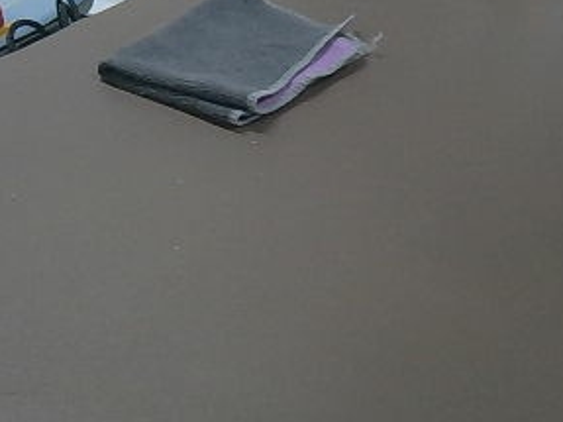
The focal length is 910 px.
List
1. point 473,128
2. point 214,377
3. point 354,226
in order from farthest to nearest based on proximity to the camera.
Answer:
point 473,128, point 354,226, point 214,377

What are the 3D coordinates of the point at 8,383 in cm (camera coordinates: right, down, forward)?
(-10.6, 6.7, 36.0)

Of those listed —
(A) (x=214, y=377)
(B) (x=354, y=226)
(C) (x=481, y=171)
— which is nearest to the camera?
(A) (x=214, y=377)

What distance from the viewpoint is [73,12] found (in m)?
0.714

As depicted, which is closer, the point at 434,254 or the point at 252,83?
the point at 434,254

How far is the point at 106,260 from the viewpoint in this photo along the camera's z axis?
1.374ft

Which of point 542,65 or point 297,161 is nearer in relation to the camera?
point 297,161

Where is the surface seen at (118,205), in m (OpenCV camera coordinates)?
(-0.080, -0.003, 0.454)

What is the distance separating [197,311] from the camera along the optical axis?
38.6 cm

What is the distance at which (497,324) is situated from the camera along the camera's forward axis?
0.367 meters

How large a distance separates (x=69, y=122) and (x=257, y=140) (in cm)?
11.2

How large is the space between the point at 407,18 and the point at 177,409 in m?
0.353

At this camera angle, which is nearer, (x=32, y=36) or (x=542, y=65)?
(x=542, y=65)

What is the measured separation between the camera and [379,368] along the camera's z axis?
1.157 ft

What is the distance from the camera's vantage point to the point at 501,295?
14.99 inches

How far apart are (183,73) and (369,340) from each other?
9.22 inches

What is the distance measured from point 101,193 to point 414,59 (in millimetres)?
214

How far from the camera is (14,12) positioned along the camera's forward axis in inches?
32.62

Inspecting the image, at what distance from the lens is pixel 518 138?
1.570 ft

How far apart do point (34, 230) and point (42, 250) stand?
0.057 feet

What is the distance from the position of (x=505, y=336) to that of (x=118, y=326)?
15.8 cm

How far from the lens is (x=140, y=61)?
21.66 inches

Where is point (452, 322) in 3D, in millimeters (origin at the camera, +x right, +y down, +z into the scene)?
(70, 46, 370)
